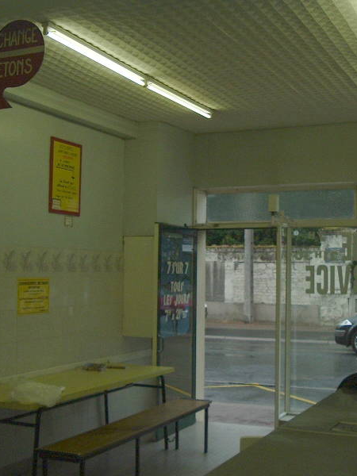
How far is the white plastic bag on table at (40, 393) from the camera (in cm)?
416.4
